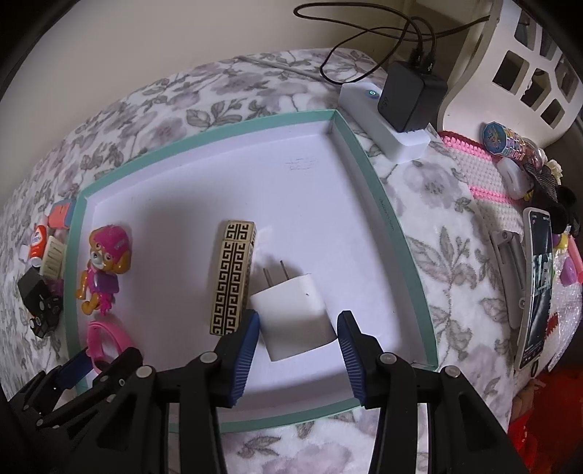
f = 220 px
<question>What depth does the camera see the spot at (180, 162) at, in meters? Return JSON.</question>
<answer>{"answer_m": 0.187}</answer>
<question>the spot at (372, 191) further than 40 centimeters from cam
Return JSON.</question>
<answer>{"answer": false}</answer>
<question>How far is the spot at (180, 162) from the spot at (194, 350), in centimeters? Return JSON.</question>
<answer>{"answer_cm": 17.3}</answer>
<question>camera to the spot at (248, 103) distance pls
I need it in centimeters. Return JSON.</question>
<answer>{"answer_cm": 22.1}</answer>
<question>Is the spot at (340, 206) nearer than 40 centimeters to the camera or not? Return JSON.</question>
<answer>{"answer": true}</answer>
